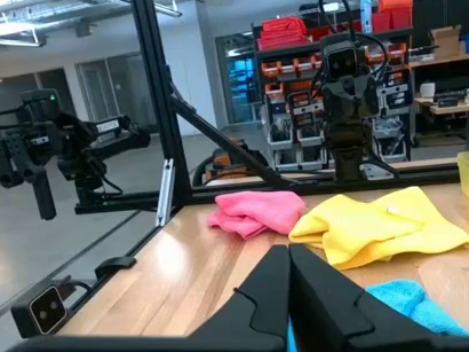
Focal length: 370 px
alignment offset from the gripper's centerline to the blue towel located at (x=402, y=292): 5.2 inches to the right / 6.0 inches down.
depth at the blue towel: 13.6 inches.
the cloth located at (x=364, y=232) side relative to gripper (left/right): Right.
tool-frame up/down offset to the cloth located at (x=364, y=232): 6.3 inches down.
